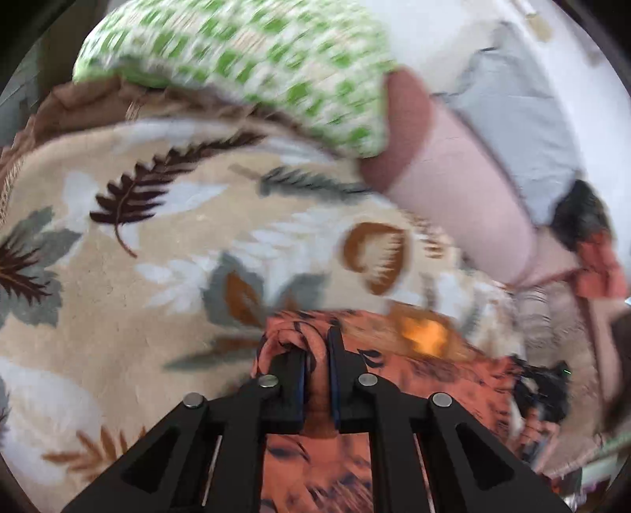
Estimate how far from the lens the beige leaf-patterned blanket at (118, 307) is.
1) 13.2 centimetres
2) 4.8 centimetres
3) 9.4 centimetres
4) 6.7 centimetres
1
Need to know the nearer one: the green-and-white checked pillow at (252, 67) or the pink bolster at (454, 190).
1) the green-and-white checked pillow
2) the pink bolster
1
So how far away from us is pixel (270, 232) in this picture?
1) 4.9 centimetres
2) 50.4 centimetres
3) 10.6 centimetres
4) 23.1 centimetres
4
Tell me the distance between the green-and-white checked pillow at (252, 67) and the pink bolster at (454, 190).
1) 43.1 centimetres
2) 30.7 centimetres
1
For this photo, is pixel (450, 219) or pixel (189, 112) closer to the camera?
1) pixel (450, 219)
2) pixel (189, 112)
2
